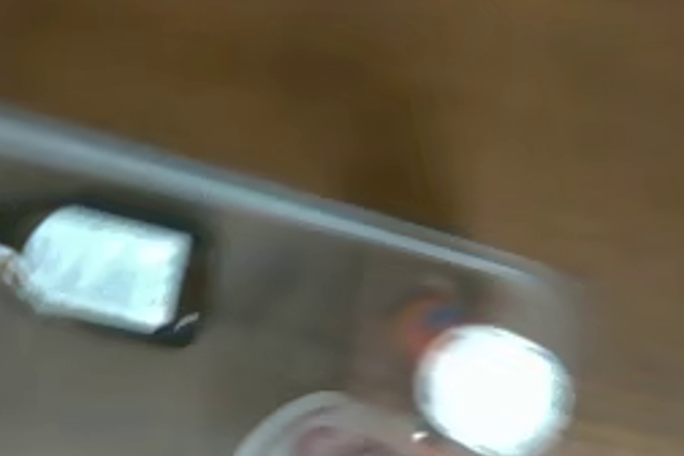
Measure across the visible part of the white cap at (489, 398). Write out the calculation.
True size ≈ 3.4 cm
Endpoints: (466, 446), (520, 337)
Size in pixels = sqrt((520 - 466)^2 + (446 - 337)^2) = 122 px
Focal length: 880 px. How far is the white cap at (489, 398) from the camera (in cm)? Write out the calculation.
Distance from the camera = focal length * true size / size in pixels = 880 * 3.4 / 122 = 24.5 cm
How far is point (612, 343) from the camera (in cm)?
38.7
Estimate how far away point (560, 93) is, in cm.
37.0
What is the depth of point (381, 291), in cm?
37.8
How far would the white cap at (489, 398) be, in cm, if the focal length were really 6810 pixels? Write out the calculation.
Distance from the camera = focal length * true size / size in pixels = 6810 * 3.4 / 122 = 189.8 cm
